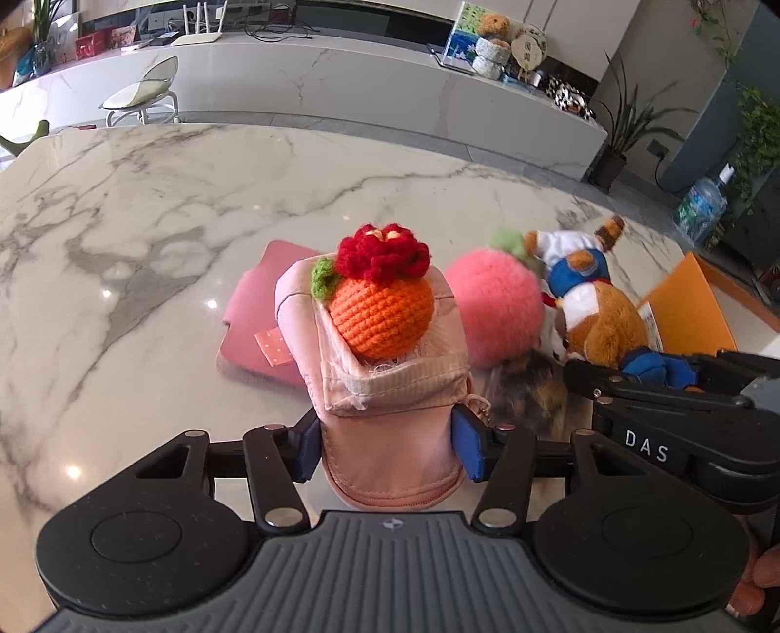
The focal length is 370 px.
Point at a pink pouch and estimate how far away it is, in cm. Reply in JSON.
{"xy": [388, 456], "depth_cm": 12.7}
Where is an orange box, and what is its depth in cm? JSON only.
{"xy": [702, 313], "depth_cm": 21.0}
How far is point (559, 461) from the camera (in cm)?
8.8
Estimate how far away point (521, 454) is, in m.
0.086
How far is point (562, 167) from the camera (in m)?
1.438
